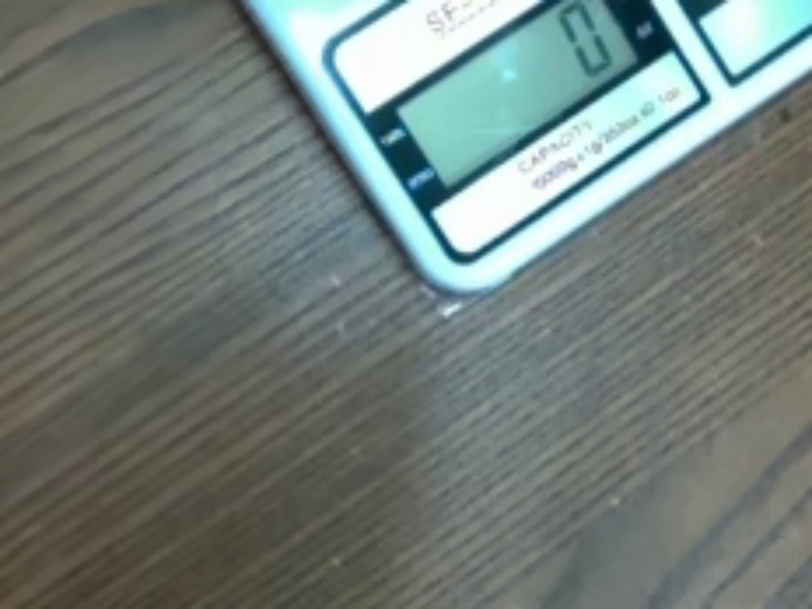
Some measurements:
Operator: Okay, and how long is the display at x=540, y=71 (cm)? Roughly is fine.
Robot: 5 cm
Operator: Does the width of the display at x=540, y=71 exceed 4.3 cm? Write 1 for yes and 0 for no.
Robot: 0
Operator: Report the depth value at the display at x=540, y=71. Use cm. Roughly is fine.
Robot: 25 cm
